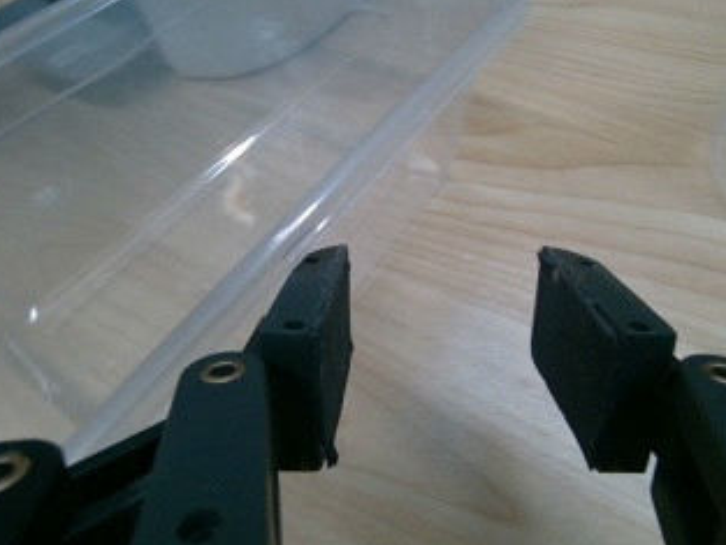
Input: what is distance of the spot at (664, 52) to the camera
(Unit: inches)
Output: 8.2 inches
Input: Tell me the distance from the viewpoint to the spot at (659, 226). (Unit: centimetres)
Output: 15.7 centimetres
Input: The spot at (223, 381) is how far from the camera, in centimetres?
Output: 6.6 centimetres
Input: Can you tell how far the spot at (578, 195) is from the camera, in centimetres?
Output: 16.8 centimetres
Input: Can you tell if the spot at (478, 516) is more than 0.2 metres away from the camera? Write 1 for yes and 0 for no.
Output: 0
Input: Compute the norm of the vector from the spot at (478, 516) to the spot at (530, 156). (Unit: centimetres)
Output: 12.4 centimetres
